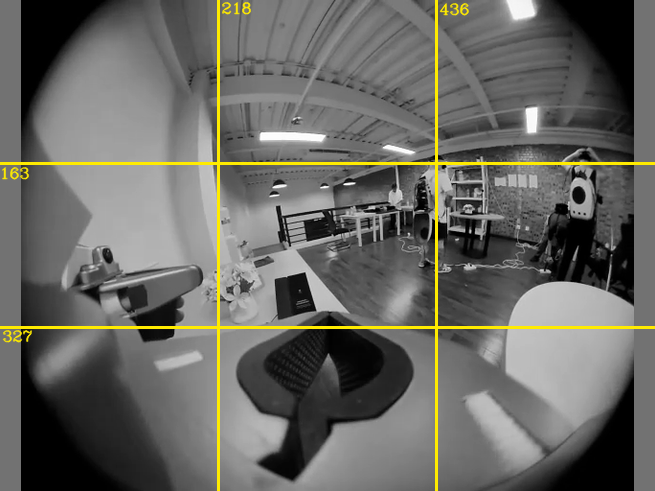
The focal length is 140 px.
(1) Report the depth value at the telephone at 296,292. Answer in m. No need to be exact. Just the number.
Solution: 0.5
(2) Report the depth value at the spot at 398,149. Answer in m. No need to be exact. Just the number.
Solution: 3.2
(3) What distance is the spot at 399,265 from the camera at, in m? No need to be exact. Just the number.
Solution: 2.2
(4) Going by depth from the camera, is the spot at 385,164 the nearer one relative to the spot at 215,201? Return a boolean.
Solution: False
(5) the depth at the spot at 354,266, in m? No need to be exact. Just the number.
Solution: 2.4
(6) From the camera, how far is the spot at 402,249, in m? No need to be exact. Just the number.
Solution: 2.9
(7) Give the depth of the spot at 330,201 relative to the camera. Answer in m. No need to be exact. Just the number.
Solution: 5.9
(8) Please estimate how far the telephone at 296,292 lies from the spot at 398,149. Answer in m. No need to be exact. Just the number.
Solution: 4.2
